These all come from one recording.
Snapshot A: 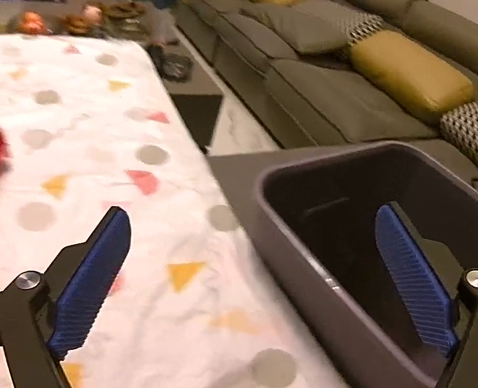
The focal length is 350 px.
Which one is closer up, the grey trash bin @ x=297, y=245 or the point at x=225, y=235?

Going with the grey trash bin @ x=297, y=245.

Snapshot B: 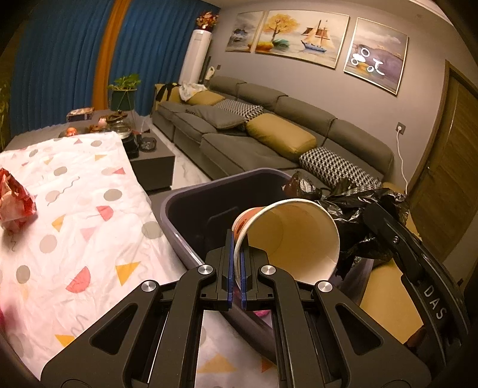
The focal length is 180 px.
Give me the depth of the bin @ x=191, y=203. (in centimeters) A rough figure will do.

I'd say 23 centimeters.

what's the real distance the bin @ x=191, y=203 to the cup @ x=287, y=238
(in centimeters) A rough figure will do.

It's about 13 centimeters.

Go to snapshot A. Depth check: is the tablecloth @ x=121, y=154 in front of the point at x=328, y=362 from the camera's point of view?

no

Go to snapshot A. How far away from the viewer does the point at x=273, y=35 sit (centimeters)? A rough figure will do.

Depth: 166 centimeters.

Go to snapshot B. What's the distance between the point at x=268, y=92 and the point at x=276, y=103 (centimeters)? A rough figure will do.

I'd say 19 centimeters.

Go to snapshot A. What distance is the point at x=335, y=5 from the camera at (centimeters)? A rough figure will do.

Close to 186 centimeters.

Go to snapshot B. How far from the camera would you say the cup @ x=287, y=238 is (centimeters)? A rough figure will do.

14 centimeters from the camera.

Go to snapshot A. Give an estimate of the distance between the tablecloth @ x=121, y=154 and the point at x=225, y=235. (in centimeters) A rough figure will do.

That's roughly 13 centimeters.

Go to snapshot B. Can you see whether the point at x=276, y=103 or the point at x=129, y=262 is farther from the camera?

The point at x=276, y=103, I'd say.

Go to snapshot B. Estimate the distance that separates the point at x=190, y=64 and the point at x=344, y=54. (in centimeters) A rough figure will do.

It comes to 236 centimeters.

